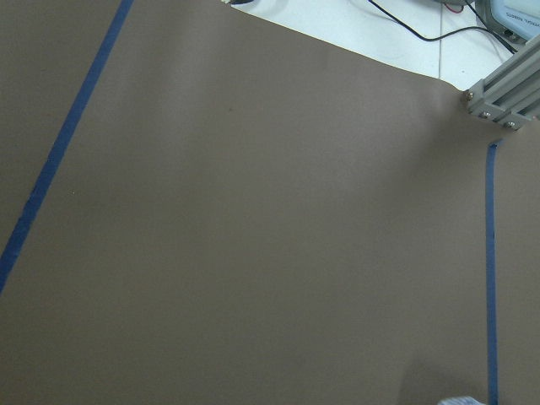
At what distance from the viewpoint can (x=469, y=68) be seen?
0.610 meters

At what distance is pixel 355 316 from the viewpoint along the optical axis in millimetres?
324

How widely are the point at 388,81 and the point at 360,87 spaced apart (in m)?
0.036

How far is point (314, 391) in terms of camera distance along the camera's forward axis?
29.6 centimetres

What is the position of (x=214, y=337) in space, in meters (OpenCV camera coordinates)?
(-0.041, 0.099, 0.290)

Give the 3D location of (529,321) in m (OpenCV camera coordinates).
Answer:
(0.243, 0.110, 0.366)

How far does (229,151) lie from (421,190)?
0.624 ft

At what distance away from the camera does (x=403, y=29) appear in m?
0.602

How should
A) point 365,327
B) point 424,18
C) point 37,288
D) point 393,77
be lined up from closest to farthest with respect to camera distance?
point 37,288, point 365,327, point 393,77, point 424,18

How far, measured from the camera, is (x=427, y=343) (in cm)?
33.2

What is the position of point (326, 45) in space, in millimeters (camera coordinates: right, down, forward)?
(59, -168, 414)

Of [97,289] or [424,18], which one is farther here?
[424,18]

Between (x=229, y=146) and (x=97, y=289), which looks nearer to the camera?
(x=97, y=289)

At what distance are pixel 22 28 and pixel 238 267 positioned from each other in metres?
0.273

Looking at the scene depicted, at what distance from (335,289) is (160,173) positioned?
17.3cm

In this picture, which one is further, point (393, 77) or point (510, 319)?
point (393, 77)

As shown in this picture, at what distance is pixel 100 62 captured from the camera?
0.339 m

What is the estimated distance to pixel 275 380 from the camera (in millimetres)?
292

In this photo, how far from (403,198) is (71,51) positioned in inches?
12.83

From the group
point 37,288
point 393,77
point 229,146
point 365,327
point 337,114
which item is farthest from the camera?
point 393,77

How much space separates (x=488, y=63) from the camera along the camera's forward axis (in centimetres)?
62.5

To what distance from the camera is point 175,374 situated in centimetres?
27.6

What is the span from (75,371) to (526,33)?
2.491 feet
